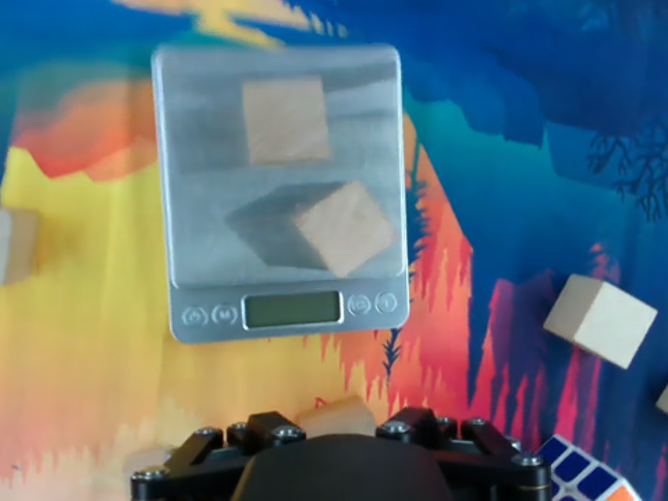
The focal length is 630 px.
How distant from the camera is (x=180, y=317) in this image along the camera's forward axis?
27.1cm

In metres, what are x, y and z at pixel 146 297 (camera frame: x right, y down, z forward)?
(-0.083, 0.021, 0.279)

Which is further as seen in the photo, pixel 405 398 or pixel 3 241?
pixel 405 398

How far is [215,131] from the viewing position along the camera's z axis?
0.874 ft

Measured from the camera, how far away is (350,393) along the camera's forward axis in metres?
0.297

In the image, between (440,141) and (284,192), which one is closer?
(284,192)

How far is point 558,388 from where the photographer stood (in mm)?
312

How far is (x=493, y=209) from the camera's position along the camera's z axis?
0.989 feet

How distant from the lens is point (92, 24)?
0.885ft

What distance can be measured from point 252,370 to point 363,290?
0.208 feet

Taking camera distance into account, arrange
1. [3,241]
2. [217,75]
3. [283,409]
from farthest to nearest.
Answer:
[283,409] > [217,75] > [3,241]

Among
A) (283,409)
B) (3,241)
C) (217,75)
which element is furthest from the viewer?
(283,409)

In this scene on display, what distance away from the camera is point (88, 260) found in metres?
0.275

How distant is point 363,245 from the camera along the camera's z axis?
0.246 meters

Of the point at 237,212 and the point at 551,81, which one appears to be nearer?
the point at 237,212

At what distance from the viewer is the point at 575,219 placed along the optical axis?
0.307 meters

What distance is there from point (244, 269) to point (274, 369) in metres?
0.051

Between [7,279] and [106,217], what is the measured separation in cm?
4.7

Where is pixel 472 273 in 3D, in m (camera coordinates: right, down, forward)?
(0.067, 0.011, 0.302)

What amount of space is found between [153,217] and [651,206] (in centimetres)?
24.1

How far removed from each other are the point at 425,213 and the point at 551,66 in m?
0.093

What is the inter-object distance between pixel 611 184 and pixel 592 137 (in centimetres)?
2.5

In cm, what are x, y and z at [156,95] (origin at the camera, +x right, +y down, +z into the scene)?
(-7.4, -6.4, 26.4)
